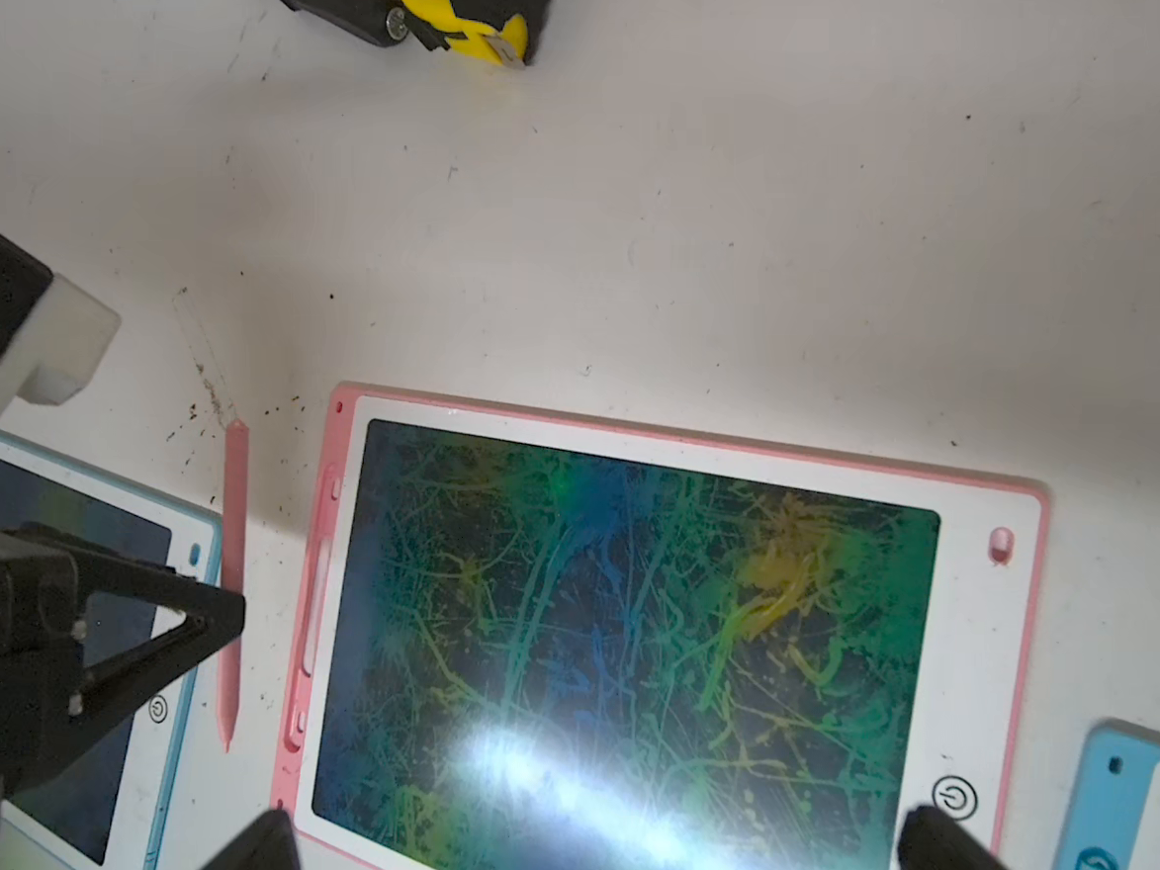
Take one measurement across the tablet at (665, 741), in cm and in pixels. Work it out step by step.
True span ≈ 27.9 cm
Opposite edges: (291, 686), (1002, 791)
Span in the image = √((1002 - 291)² + (791 - 686)²) = 719 px
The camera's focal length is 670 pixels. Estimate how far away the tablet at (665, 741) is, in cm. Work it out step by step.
Depth = focal length × true span / span in the image = 670 × 27.9 / 719 = 26.0 cm
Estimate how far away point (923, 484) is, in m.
0.22
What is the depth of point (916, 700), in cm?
21.8
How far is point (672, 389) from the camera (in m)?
0.25
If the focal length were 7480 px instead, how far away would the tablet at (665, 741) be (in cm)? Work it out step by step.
Depth = focal length × true span / span in the image = 7480 × 27.9 / 719 = 290.3 cm
